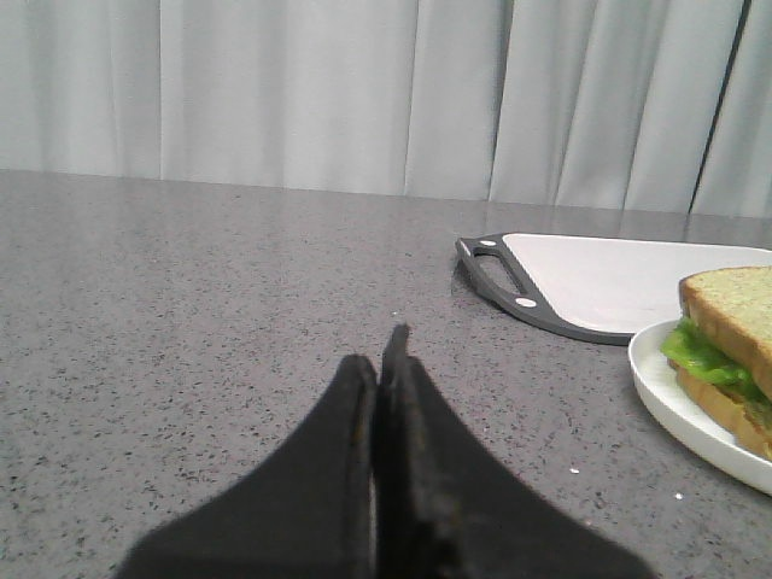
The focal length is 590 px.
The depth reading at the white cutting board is 0.495 meters.
